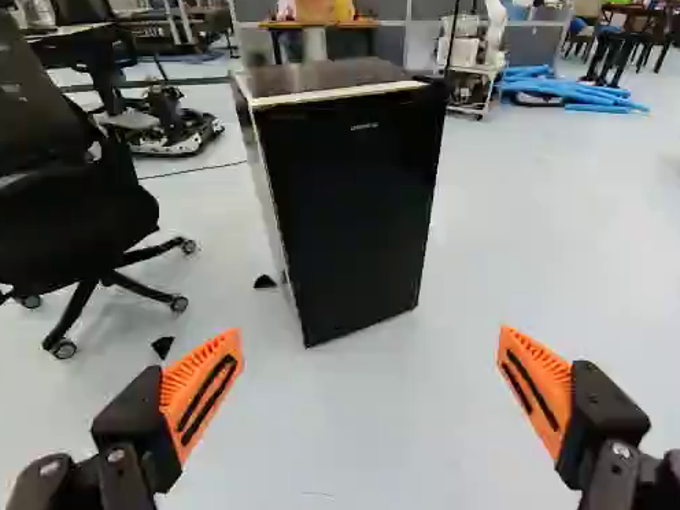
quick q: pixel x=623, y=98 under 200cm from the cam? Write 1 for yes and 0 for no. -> 0
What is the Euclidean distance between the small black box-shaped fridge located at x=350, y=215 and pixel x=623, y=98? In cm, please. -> 392.1
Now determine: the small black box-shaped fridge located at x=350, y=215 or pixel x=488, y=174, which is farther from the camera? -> pixel x=488, y=174
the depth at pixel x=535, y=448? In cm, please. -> 85.5
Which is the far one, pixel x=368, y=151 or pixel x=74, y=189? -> pixel x=74, y=189
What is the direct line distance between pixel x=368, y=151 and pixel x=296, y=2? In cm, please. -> 244.3
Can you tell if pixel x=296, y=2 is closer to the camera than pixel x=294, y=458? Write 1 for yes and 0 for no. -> 0
